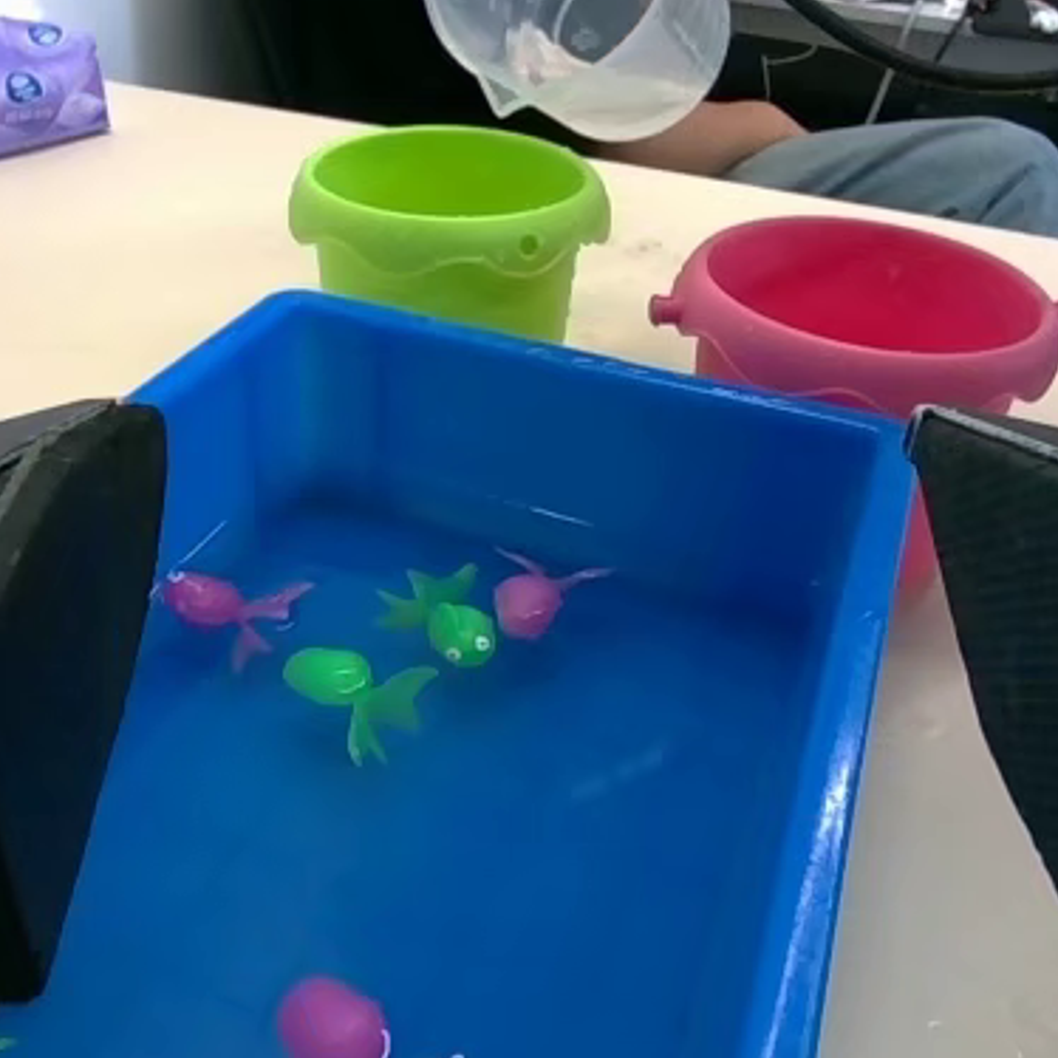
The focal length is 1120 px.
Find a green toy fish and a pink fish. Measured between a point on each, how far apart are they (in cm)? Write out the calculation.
Green toy fish: pixel (465, 637), depth: about 30.5 cm
Pink fish: pixel (202, 598), depth: about 30.5 cm
Gap across the image: about 7.3 cm
Depth gap = 30.5 - 30.5 = 0.0 cm
Straight-line distance = sqrt(gap across the image^2 + depth gap^2) = sqrt(7.3^2 + 0.0^2) = 7.3 cm
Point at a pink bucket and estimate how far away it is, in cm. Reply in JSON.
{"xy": [892, 321], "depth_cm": 38.3}
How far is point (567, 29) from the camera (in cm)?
42.2
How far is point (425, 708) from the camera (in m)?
0.29
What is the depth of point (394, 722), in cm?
28.7
